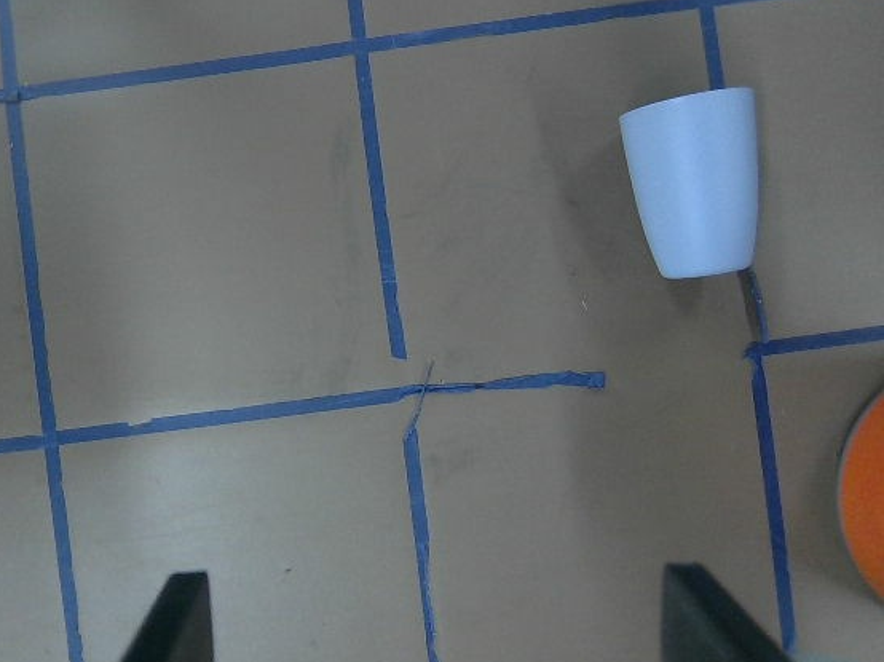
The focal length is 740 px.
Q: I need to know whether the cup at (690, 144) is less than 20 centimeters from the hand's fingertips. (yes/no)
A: no
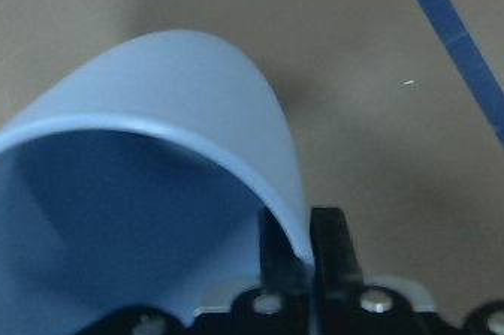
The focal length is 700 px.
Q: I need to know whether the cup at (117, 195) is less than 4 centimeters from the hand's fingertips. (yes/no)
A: no
